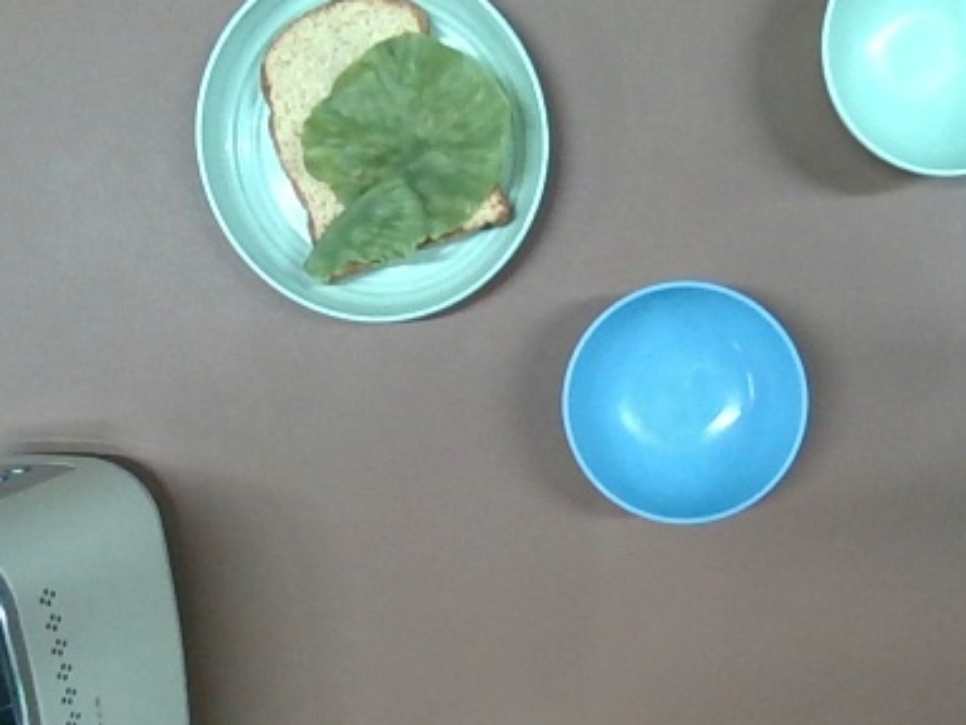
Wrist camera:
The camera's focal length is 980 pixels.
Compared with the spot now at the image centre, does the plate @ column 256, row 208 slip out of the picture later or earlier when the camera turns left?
later
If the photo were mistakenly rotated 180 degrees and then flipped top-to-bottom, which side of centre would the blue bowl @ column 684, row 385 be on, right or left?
left
